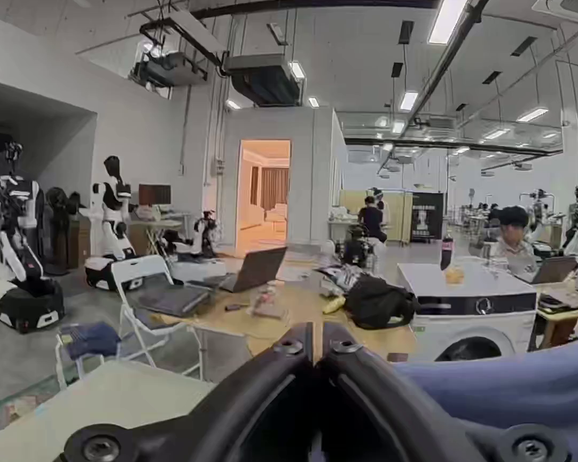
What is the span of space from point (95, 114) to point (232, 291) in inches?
167.39

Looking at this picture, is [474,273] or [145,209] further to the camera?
[145,209]

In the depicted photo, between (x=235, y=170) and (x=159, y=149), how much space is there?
5.404 feet

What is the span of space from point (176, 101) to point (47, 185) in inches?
120.47

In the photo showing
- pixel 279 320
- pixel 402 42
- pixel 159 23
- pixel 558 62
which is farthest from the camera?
pixel 402 42

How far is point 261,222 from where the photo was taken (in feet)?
21.593

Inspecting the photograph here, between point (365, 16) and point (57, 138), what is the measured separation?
655.0cm

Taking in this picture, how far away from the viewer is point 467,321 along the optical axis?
3.562ft

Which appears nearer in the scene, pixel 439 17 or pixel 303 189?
pixel 439 17

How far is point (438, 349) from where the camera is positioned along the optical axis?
3.703ft

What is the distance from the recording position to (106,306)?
277.4 centimetres

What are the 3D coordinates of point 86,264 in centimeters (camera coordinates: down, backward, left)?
(46.0, -309.2, 237.5)

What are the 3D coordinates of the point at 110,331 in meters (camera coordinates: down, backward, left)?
(0.559, -1.409, 0.949)

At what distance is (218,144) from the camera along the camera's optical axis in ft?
20.022

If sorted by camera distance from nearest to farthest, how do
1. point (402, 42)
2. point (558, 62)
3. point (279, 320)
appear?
point (279, 320) → point (558, 62) → point (402, 42)

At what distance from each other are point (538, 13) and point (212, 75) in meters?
7.138

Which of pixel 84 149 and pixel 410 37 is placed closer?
pixel 84 149

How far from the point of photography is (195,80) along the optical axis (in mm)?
5268

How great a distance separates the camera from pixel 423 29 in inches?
213.74

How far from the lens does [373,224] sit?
5.352m

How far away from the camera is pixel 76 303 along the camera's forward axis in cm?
269.4

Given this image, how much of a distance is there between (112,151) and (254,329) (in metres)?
4.549

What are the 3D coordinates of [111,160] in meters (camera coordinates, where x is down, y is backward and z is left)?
(-0.745, -3.072, 2.050)
